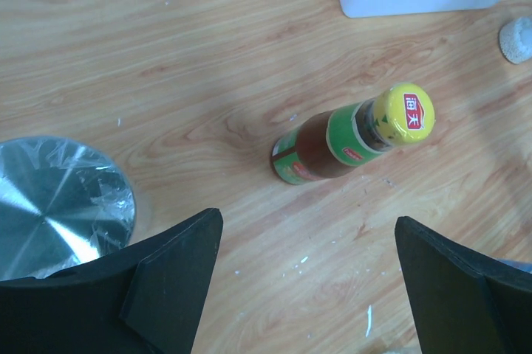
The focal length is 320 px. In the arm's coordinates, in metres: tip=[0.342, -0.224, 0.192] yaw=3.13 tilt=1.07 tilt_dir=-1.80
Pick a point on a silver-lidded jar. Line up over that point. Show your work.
Silver-lidded jar: pixel (48, 203)
Spot straight below the gripper: (242, 224)
Offset right in the image ≈ -0.107 m
Offset up in the image ≈ 0.005 m
Image right, in the arm's axes = (cos(yaw), sin(yaw)) = (cos(3.13), sin(3.13)) = (-1.000, 0.012)
Image up, in the arm's axes = (-sin(yaw), cos(yaw)) = (-0.012, -1.000)
Move = offset right · image right + offset up · image up = -0.107 · (-1.000, 0.012) + 0.005 · (-0.012, -1.000) = (0.107, -0.006) m
Goal = tip + move = (0.342, -0.224) + (0.107, -0.006) = (0.449, -0.230) m
Length of the move = √(0.107² + (-0.006)²) = 0.107 m
Lined up before moving (within 0.02 m)? 0.107 ≥ 0.02, so no
